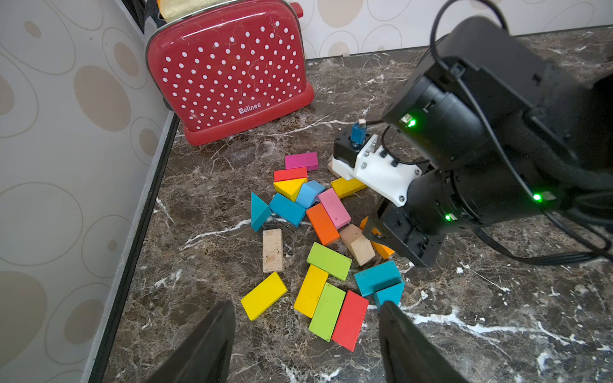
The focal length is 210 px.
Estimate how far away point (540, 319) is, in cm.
27.1
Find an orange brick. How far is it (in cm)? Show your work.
Location: (322, 223)
Opposite edges: (313, 206), (332, 242)
Size in pixels = √((332 − 313)² + (242 − 206)²) = 41 px
Actual size ≈ 6.2 cm
Distance from the camera = focal length × actual size ÷ size in pixels = 210 × 6.2 ÷ 41 = 31.8 cm
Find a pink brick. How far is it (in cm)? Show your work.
Location: (334, 207)
Opposite edges: (325, 191), (345, 226)
Size in pixels = √((345 − 325)² + (226 − 191)²) = 40 px
Actual size ≈ 6.3 cm
Distance from the camera = focal length × actual size ÷ size in pixels = 210 × 6.3 ÷ 40 = 33.1 cm
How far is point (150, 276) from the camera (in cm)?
34.2
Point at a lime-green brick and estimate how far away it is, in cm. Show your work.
Location: (326, 311)
Opposite edges: (315, 308), (338, 315)
Size in pixels = √((338 − 315)² + (315 − 308)²) = 24 px
Actual size ≈ 3.0 cm
Distance from the camera = focal length × actual size ÷ size in pixels = 210 × 3.0 ÷ 24 = 26.2 cm
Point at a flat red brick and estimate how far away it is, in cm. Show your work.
Location: (350, 320)
Opposite edges: (338, 316), (362, 324)
Size in pixels = √((362 − 338)² + (324 − 316)²) = 25 px
Actual size ≈ 3.1 cm
Distance from the camera = focal length × actual size ÷ size in pixels = 210 × 3.1 ÷ 25 = 26.0 cm
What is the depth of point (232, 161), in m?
0.427
